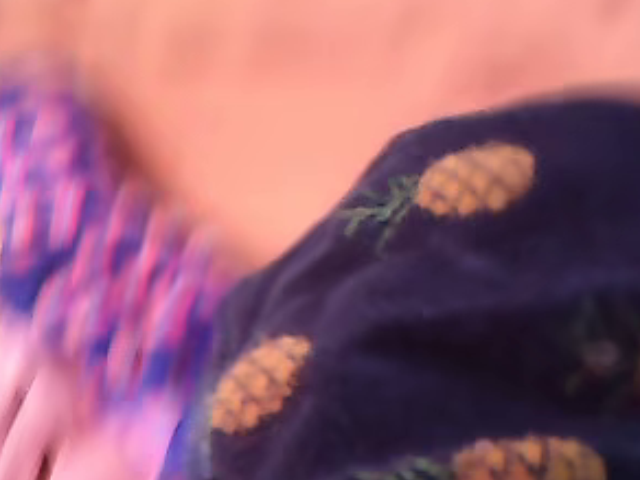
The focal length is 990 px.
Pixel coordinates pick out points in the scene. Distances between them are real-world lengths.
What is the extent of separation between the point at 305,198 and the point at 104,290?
9.0cm

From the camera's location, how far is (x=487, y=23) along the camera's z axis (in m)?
0.373

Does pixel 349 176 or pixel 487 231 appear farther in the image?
pixel 349 176

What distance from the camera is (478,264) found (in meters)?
0.125

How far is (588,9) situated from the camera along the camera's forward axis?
0.345 meters

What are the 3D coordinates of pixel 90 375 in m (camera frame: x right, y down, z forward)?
(-0.090, 0.054, 0.384)

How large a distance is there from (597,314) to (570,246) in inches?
0.40

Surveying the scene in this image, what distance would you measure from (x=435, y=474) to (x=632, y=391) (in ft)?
0.097

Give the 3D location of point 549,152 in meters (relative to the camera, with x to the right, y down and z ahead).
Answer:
(0.030, -0.011, 0.135)

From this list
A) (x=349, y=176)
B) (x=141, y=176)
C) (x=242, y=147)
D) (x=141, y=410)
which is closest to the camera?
(x=141, y=410)

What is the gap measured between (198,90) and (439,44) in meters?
0.141

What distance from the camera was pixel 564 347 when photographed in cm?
11.9

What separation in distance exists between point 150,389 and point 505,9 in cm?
18.6

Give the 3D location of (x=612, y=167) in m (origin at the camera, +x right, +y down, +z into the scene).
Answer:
(0.038, -0.009, 0.134)

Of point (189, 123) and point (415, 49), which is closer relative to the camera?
point (415, 49)

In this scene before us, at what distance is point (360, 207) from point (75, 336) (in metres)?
0.275

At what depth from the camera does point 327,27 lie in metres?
0.433

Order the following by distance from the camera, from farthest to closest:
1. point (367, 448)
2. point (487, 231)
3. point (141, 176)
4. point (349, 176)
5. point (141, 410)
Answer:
1. point (141, 176)
2. point (349, 176)
3. point (141, 410)
4. point (487, 231)
5. point (367, 448)

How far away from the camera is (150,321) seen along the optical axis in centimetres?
37.6

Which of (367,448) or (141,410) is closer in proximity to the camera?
(367,448)

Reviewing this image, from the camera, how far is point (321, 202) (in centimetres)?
39.2

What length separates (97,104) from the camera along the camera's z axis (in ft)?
1.752

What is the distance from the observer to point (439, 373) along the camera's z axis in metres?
0.117
